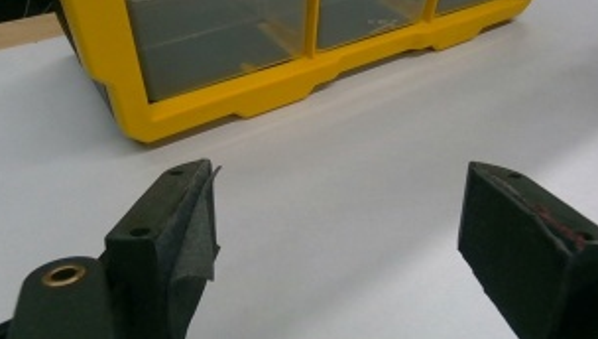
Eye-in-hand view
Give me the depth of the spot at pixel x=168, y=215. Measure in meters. 0.077 m
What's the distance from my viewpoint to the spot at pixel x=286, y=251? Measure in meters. 0.215 m
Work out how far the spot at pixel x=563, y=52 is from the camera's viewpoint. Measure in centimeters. 39.0 cm
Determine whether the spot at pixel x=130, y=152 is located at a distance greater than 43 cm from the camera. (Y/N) N
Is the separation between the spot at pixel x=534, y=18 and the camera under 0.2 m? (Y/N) N
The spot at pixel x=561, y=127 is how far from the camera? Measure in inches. 12.1 in
